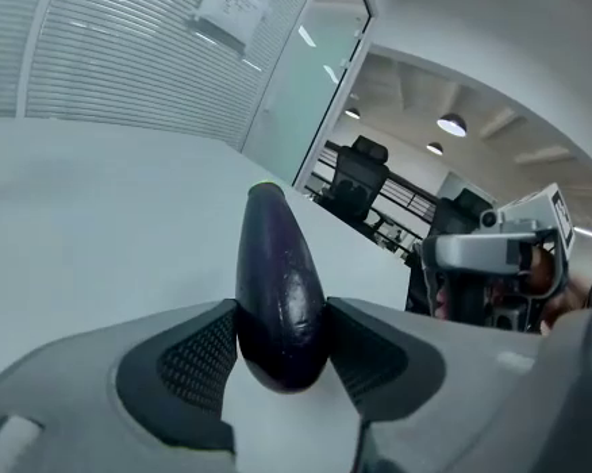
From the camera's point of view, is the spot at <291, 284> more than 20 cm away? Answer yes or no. no
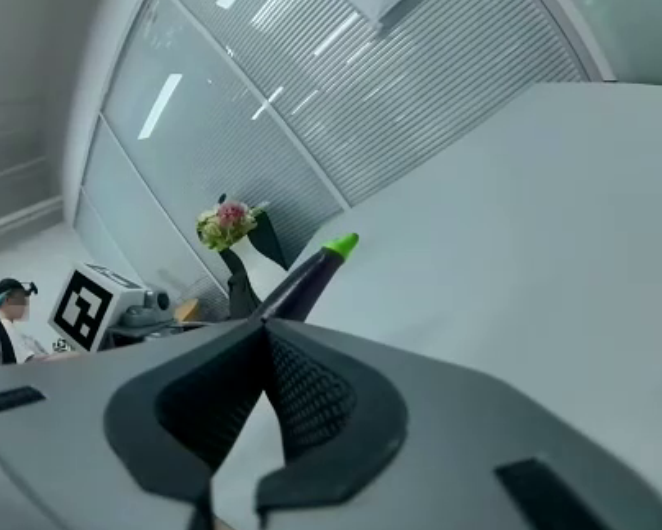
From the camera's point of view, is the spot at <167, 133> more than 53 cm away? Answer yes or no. yes
